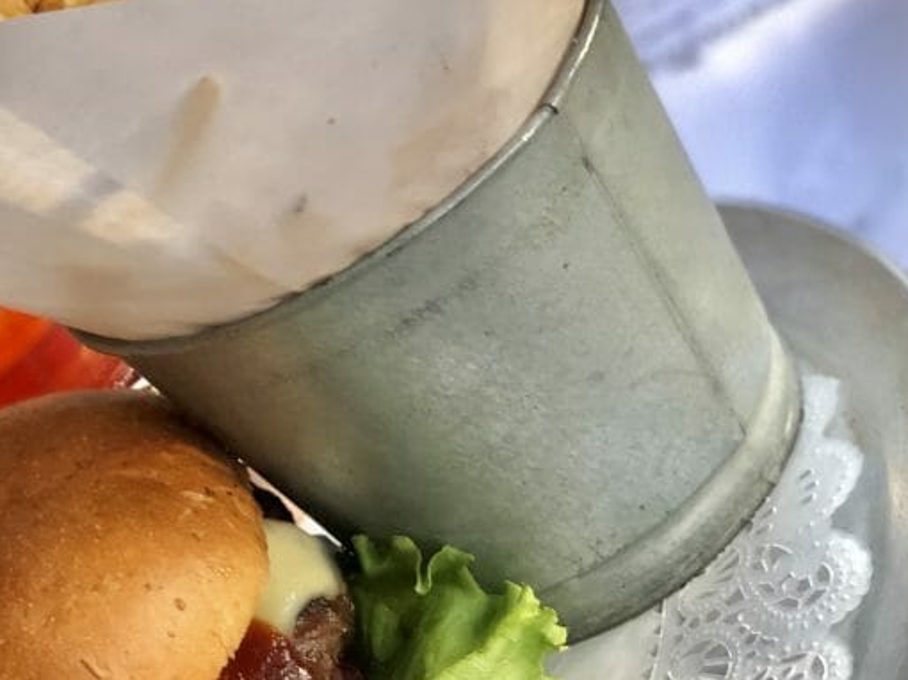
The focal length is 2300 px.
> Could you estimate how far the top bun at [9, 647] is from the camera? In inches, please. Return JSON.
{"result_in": 14.5}
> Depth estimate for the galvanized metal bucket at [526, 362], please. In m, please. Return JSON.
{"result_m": 0.373}
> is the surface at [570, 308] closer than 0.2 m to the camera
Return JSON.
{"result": false}
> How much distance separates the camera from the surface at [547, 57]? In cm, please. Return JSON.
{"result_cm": 35.7}
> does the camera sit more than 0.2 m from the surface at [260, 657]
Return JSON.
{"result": true}
